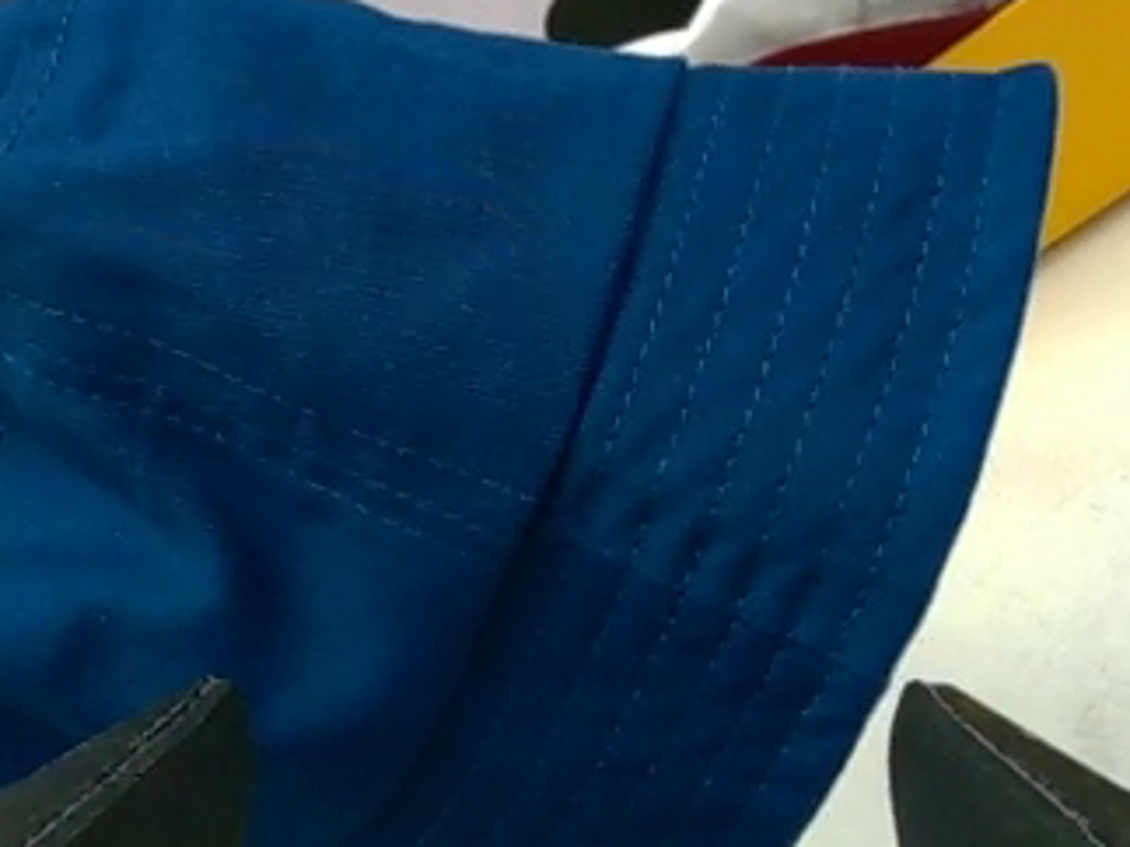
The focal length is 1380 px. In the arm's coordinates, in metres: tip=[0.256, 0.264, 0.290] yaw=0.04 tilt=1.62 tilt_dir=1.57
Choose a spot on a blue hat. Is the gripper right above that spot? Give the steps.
Blue hat: pixel (502, 400)
Where the gripper would land: (708, 818)
Offset right in the picture ≈ 0.004 m
Offset up in the picture ≈ 0.032 m
Picture right, in the arm's axes = (cos(yaw), sin(yaw)) = (cos(0.04), sin(0.04)) = (0.999, 0.040)
Picture up, in the arm's axes = (-sin(yaw), cos(yaw)) = (-0.040, 0.999)
Move = offset right × picture right + offset up × picture up = 0.004 × (0.999, 0.040) + 0.032 × (-0.040, 0.999) = (0.003, 0.032) m
Goal = tip + move = (0.256, 0.264) + (0.003, 0.032) = (0.259, 0.296) m
Length of the move = √(0.003² + 0.032²) = 0.032 m
Lined up (within 0.02 m)? 0.032 ≥ 0.02, so no
